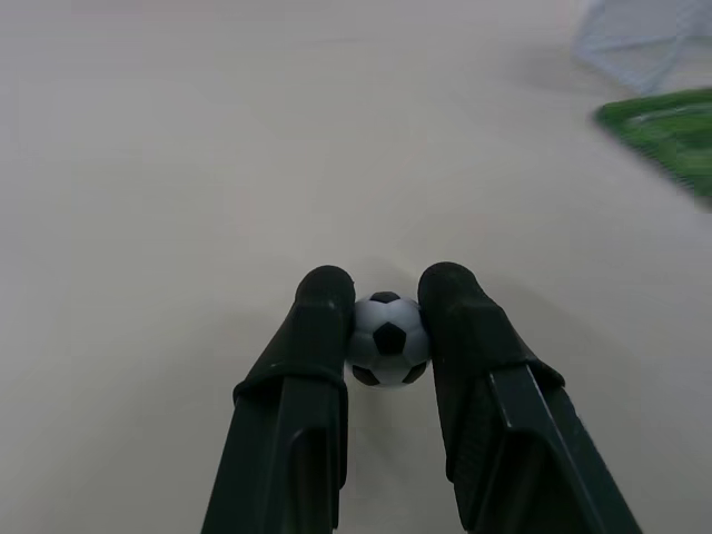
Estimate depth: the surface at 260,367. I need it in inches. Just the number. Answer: 2.6
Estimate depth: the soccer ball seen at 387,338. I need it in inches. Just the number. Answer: 3.3
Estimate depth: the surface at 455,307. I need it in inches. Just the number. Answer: 3.0
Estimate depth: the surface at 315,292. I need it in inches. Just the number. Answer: 3.2
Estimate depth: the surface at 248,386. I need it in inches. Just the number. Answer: 2.5
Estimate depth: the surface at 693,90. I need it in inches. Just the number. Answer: 8.3
